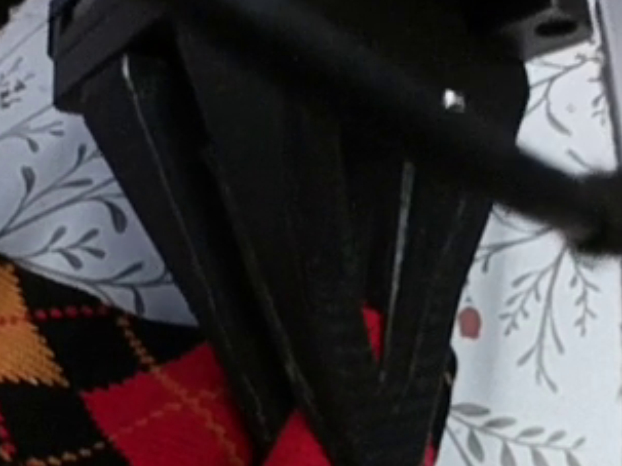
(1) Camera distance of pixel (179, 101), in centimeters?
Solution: 11.3 cm
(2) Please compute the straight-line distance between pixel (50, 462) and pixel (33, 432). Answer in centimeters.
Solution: 0.9 cm
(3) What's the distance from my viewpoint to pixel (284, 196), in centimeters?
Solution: 9.3 cm
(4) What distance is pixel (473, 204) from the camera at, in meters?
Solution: 0.118 m
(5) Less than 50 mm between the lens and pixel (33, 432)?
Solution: no
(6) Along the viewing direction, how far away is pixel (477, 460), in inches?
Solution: 5.3 in
